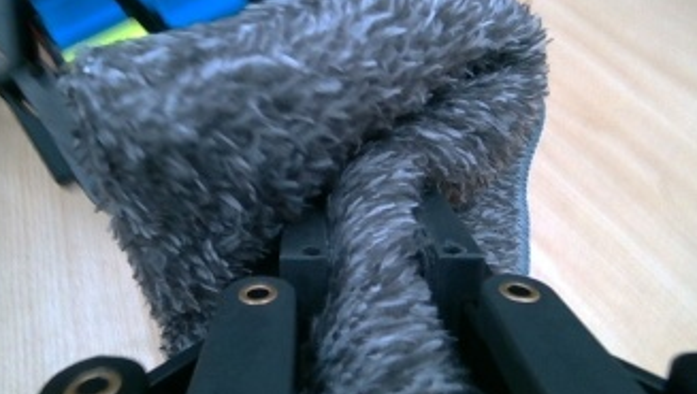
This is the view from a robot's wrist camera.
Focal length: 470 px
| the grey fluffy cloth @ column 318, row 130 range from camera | 8.6 cm |
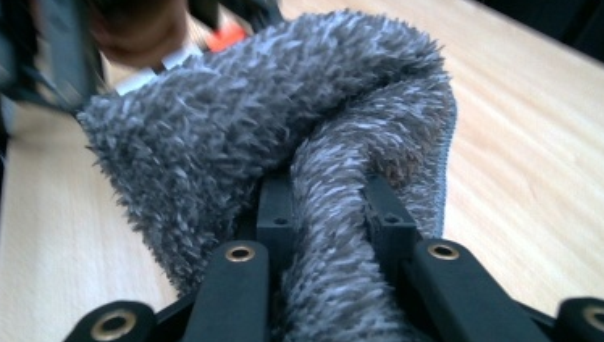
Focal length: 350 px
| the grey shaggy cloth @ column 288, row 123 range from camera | 9.1 cm |
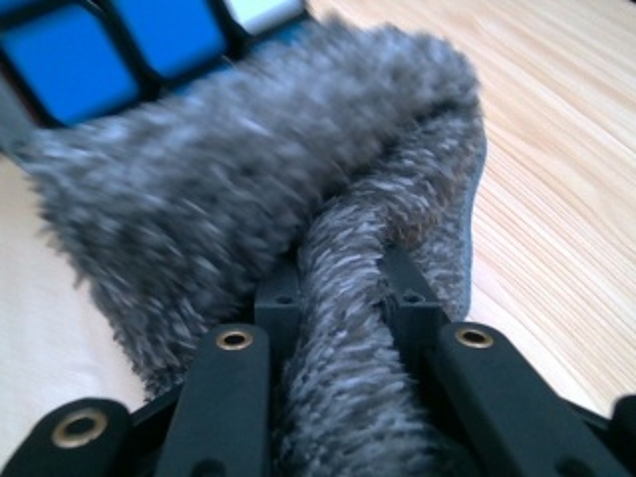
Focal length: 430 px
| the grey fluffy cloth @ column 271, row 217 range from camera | 9.0 cm |
